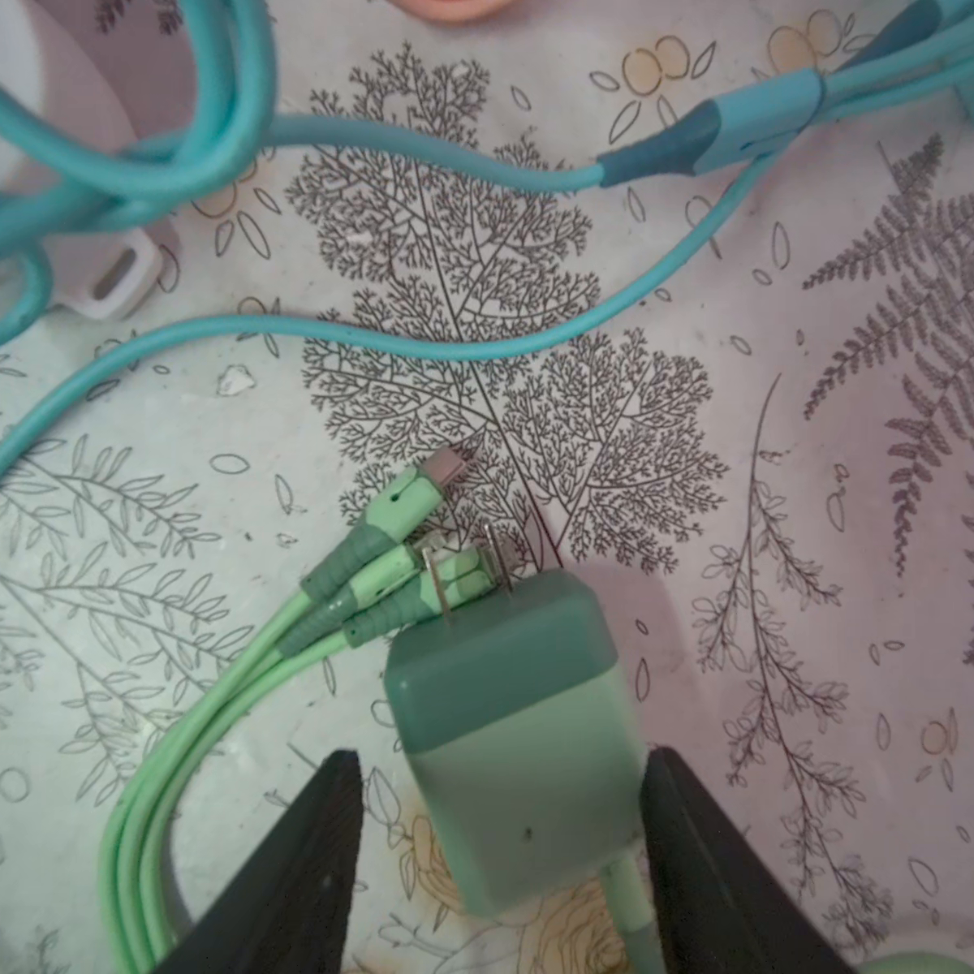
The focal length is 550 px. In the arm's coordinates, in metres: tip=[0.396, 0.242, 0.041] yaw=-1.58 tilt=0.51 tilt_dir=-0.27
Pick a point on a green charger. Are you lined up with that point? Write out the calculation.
Green charger: at (506, 684)
Where the gripper would land: (493, 786)
Offset right in the image ≈ 0.002 m
Offset up in the image ≈ 0.016 m
Image right, in the arm's axes = (cos(yaw), sin(yaw)) = (cos(-1.58), sin(-1.58)) = (-0.009, -1.000)
Image up, in the arm's axes = (-sin(yaw), cos(yaw)) = (1.000, -0.009)
Move = offset right * image right + offset up * image up = 0.002 * (-0.009, -1.000) + 0.016 * (1.000, -0.009) = (0.016, -0.002) m
Target = tip + move = (0.396, 0.242) + (0.016, -0.002) = (0.412, 0.240) m
Length of the move = sqrt(0.016^2 + (-0.002)^2) = 0.016 m
Lined up (within 0.02 m)? 0.016 < 0.02, so yes
